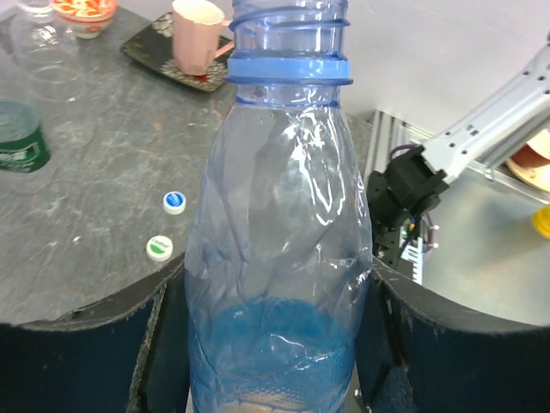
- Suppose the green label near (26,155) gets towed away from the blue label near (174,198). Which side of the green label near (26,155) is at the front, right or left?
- Left
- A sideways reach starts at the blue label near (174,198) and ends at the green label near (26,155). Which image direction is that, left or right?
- Left
